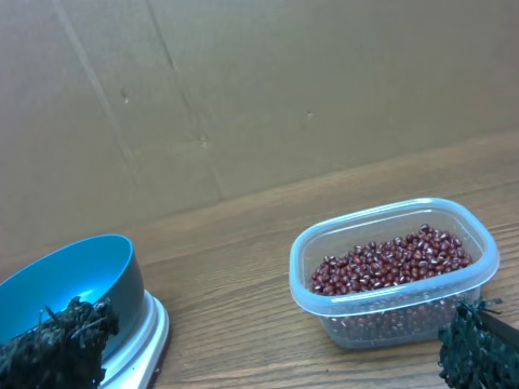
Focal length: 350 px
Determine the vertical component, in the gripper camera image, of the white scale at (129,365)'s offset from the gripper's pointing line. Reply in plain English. In the tool frame, the white scale's up/down displacement from the approach line is 20.4 cm down.
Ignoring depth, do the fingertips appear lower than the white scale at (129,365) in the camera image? No.
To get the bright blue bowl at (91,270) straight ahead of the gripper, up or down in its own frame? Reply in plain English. To aim directly at the bright blue bowl at (91,270), the end effector must shift, in its own frame, down.
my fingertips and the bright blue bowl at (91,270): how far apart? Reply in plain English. The gap between the jaw tips and the bright blue bowl is about 38.8 cm.
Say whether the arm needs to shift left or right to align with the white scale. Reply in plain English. The side of the gripper that the white scale is on is the left.
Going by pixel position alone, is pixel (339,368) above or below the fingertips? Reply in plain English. In the image, pixel (339,368) is below the fingertips.
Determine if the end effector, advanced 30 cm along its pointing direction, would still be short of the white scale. No.
